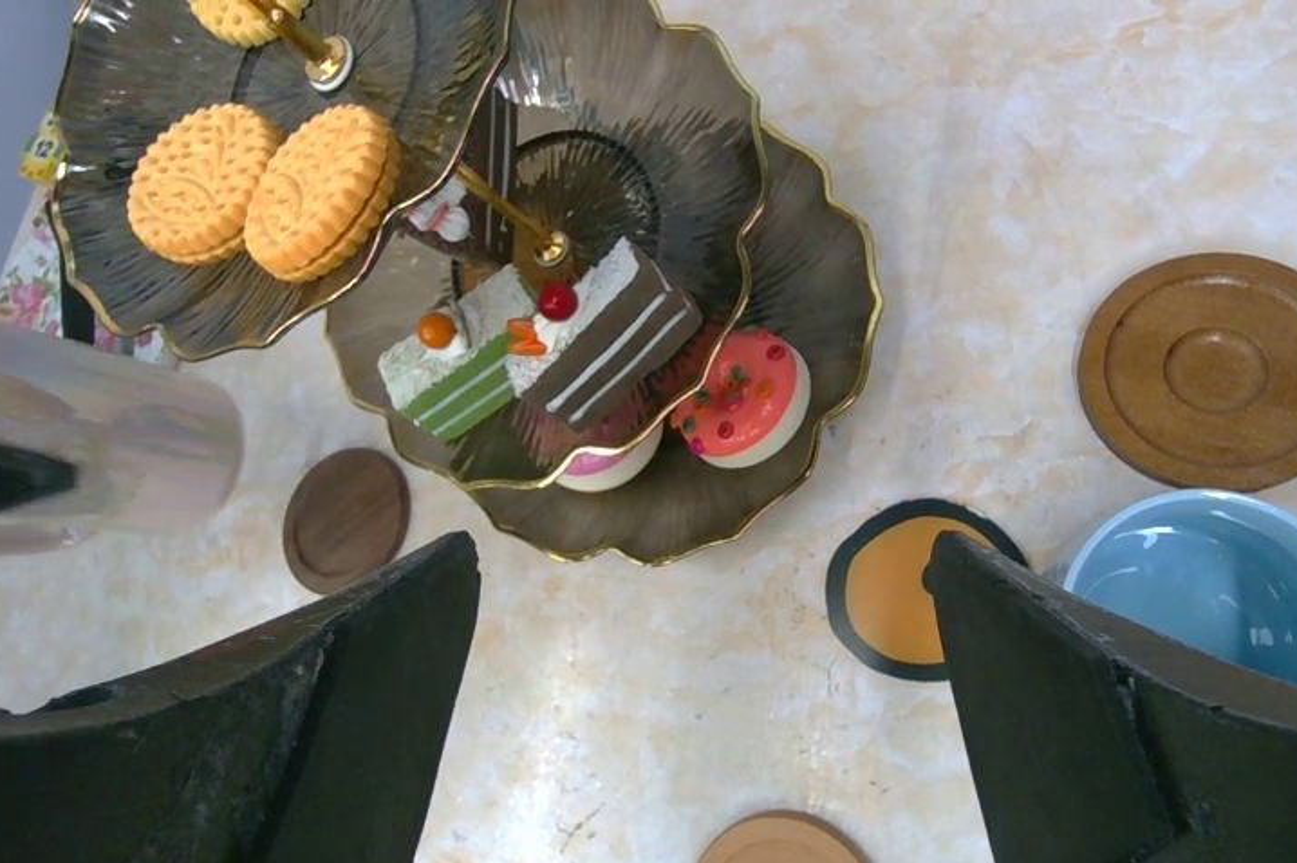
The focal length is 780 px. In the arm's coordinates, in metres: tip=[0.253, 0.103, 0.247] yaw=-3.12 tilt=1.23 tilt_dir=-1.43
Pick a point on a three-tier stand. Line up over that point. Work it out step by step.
Three-tier stand: at (822, 271)
Spot straight below the gripper: (873, 648)
Offset right in the image ≈ -0.009 m
Offset up in the image ≈ 0.178 m
Image right, in the arm's axes = (cos(yaw), sin(yaw)) = (cos(-3.12), sin(-3.12)) = (-1.000, -0.022)
Image up, in the arm's axes = (-sin(yaw), cos(yaw)) = (0.022, -1.000)
Move = offset right · image right + offset up · image up = -0.009 · (-1.000, -0.022) + 0.178 · (0.022, -1.000) = (0.013, -0.178) m
Goal = tip + move = (0.253, 0.103) + (0.013, -0.178) = (0.266, -0.075) m
Length of the move = √(0.013² + (-0.178)²) = 0.178 m
Lined up before moving (within 0.02 m)? 0.178 ≥ 0.02, so no
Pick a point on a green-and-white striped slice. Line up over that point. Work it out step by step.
Green-and-white striped slice: at (454, 383)
Spot straight below the gripper: (873, 648)
Offset right in the image ≈ -0.127 m
Offset up in the image ≈ 0.085 m
Image right, in the arm's axes = (cos(yaw), sin(yaw)) = (cos(-3.12), sin(-3.12)) = (-1.000, -0.022)
Image up, in the arm's axes = (-sin(yaw), cos(yaw)) = (0.022, -1.000)
Move = offset right · image right + offset up · image up = -0.127 · (-1.000, -0.022) + 0.085 · (0.022, -1.000) = (0.129, -0.082) m
Goal = tip + move = (0.253, 0.103) + (0.129, -0.082) = (0.382, 0.021) m
Length of the move = √(0.129² + (-0.082)²) = 0.153 m
Lined up before moving (within 0.02 m)? 0.153 ≥ 0.02, so no
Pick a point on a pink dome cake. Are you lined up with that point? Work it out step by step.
Pink dome cake: at (745, 398)
Spot straight below the gripper: (873, 648)
Offset right in the image ≈ -0.046 m
Offset up in the image ≈ 0.108 m
Image right, in the arm's axes = (cos(yaw), sin(yaw)) = (cos(-3.12), sin(-3.12)) = (-1.000, -0.022)
Image up, in the arm's axes = (-sin(yaw), cos(yaw)) = (0.022, -1.000)
Move = offset right · image right + offset up · image up = -0.046 · (-1.000, -0.022) + 0.108 · (0.022, -1.000) = (0.048, -0.107) m
Goal = tip + move = (0.253, 0.103) + (0.048, -0.107) = (0.301, -0.004) m
Length of the move = √(0.048² + (-0.107)²) = 0.117 m
Lined up (within 0.02 m)? 0.117 ≥ 0.02, so no
